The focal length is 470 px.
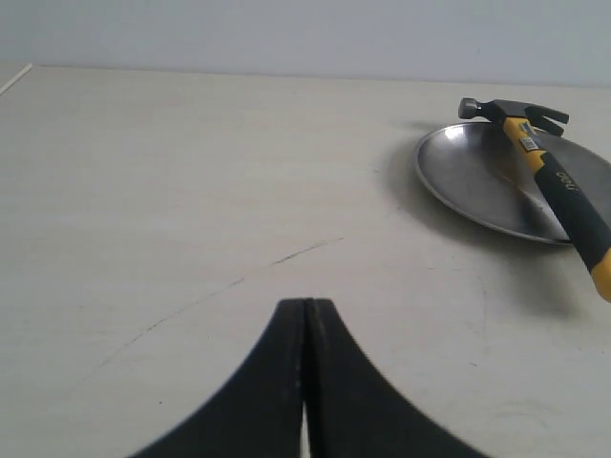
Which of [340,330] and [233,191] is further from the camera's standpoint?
[233,191]

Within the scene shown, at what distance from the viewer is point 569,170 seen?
477 millimetres

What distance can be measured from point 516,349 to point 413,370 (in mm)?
73

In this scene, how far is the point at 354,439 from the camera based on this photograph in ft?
0.204

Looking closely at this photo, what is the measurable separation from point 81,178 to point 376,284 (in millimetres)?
290

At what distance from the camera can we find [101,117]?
541 millimetres

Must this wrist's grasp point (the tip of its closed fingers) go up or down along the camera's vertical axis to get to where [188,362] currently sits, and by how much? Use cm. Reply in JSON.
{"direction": "down", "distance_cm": 6.4}

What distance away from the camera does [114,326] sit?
0.313 meters

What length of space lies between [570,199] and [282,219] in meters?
0.236

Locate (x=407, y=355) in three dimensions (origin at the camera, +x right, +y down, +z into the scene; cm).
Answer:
(6.7, 9.5, 30.5)

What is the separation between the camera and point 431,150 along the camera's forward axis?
494 millimetres

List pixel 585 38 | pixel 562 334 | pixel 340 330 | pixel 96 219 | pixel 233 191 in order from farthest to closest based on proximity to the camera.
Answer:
pixel 585 38
pixel 233 191
pixel 96 219
pixel 562 334
pixel 340 330

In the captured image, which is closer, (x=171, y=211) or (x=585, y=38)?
(x=171, y=211)

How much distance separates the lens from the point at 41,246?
369 mm

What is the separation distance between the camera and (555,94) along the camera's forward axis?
653 mm

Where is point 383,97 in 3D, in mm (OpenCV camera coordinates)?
(105, -146, 622)

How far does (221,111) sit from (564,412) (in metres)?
0.454

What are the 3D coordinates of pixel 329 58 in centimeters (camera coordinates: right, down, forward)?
(3.6, -20.8, 65.5)

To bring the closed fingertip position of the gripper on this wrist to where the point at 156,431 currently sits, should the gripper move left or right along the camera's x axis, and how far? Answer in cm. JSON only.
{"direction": "left", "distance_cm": 8.2}

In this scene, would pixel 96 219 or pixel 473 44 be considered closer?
pixel 96 219

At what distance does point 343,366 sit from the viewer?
0.084 meters

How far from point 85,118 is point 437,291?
1.398ft

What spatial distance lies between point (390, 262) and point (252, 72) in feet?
1.327

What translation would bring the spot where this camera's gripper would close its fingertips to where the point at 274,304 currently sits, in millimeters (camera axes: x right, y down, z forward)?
(-22, 37, 213)

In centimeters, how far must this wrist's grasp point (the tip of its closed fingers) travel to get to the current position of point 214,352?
19.9

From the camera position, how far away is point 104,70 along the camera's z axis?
25.68 inches

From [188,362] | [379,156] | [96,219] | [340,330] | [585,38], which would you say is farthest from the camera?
[585,38]
